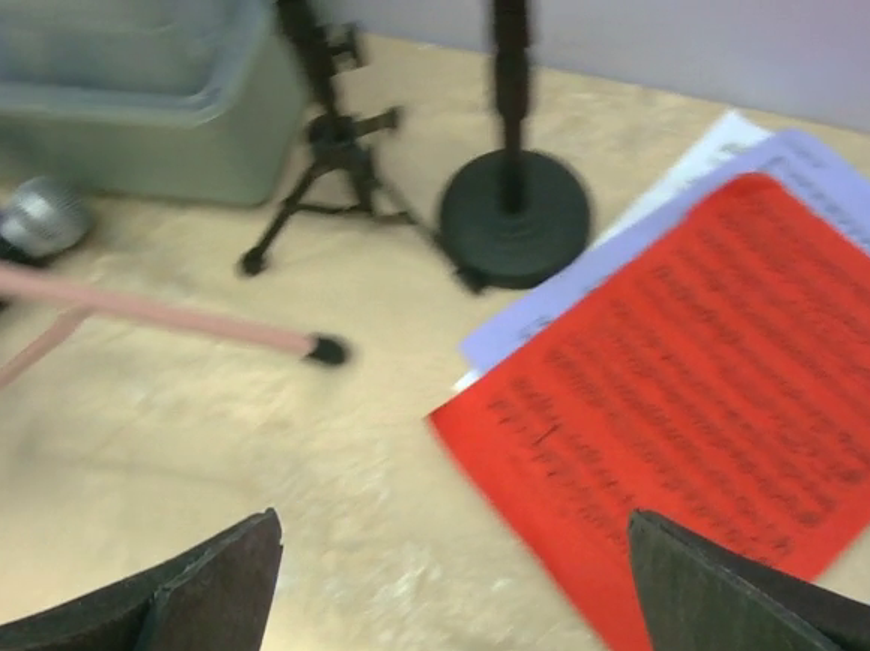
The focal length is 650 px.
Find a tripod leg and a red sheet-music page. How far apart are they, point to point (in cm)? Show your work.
Tripod leg: pixel (252, 265), depth: about 45.2 cm
Red sheet-music page: pixel (749, 388), depth: about 39.9 cm
Offset across the image: about 33.4 cm
Depth offset = 45.2 - 39.9 = 5.3 cm
Distance = sqrt(offset across the image^2 + depth offset^2) = sqrt(33.4^2 + 5.3^2) = 33.8 cm
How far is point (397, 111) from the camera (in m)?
0.493
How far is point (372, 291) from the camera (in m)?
0.449
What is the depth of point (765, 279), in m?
0.425
